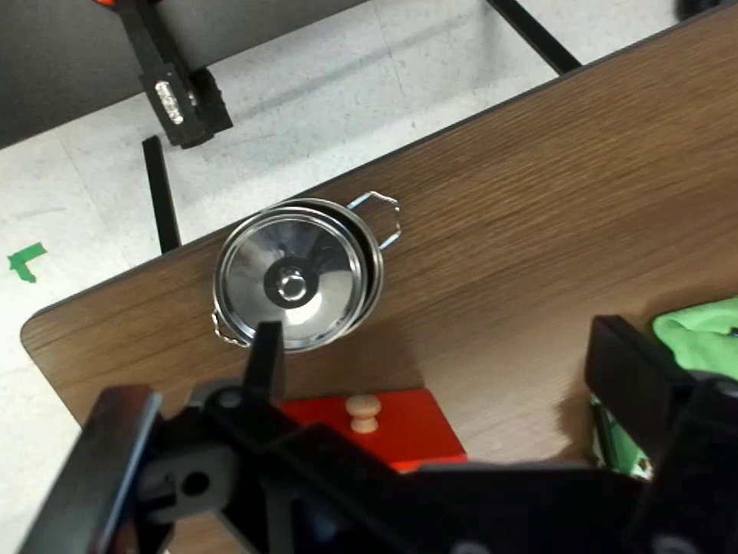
depth of the spot at pixel (690, 532)	0.075m.
depth of the spot at pixel (519, 290)	0.412m.
depth of the spot at pixel (4, 359)	1.079m.
